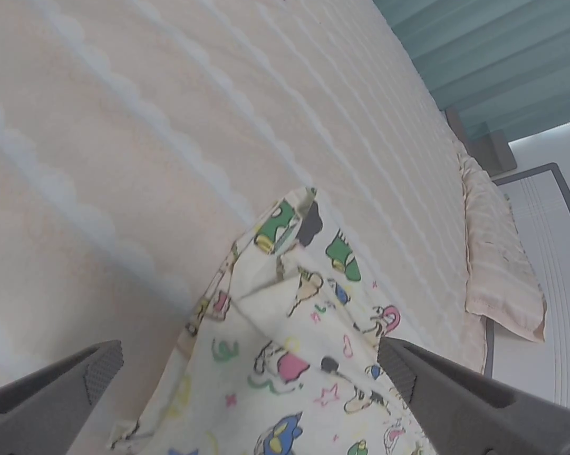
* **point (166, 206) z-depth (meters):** 0.15
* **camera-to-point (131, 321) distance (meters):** 0.13
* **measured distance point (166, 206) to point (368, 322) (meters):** 0.18
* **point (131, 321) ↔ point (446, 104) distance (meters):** 1.80
